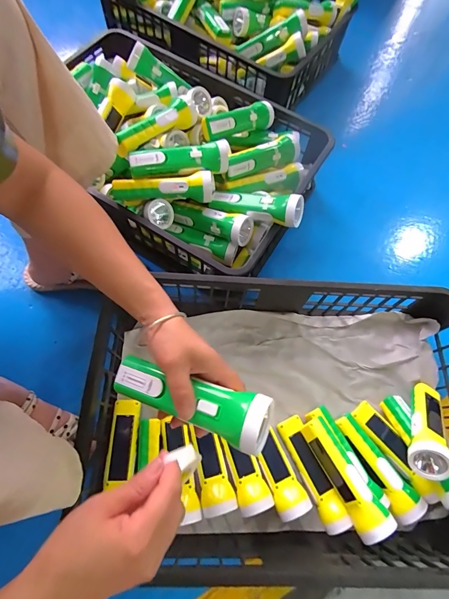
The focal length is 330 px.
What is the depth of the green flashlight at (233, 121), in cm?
66.6
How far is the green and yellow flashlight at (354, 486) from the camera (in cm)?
48.4
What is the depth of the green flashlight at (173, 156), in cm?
56.9
